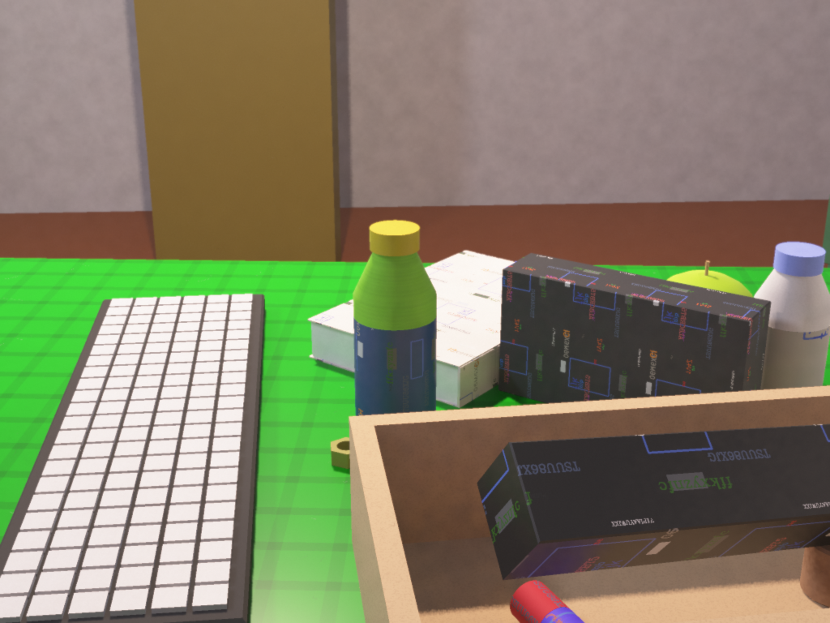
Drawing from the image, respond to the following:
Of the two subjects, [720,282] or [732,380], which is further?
[720,282]

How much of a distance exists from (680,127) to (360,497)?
9.953ft

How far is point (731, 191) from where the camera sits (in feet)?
11.403

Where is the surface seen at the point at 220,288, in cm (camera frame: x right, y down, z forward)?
(-16.8, -2.0, 98.0)

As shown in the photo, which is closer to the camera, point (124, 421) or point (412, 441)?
point (412, 441)

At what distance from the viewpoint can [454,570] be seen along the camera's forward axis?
585 mm

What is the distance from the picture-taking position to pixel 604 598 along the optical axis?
1.847 feet

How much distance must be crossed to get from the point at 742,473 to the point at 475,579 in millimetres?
151

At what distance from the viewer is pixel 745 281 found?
996 millimetres

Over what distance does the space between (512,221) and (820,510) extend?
2800 millimetres

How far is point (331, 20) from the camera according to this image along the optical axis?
8.703ft

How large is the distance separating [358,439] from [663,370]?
238mm

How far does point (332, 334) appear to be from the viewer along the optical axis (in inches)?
32.43

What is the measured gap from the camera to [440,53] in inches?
128.59

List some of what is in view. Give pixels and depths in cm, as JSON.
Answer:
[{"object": "bottle", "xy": [395, 325], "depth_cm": 67.6}]

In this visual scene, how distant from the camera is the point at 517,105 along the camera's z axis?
3336 millimetres

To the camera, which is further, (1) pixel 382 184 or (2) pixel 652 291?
(1) pixel 382 184

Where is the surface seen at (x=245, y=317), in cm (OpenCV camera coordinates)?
(-13.0, 0.5, 87.2)
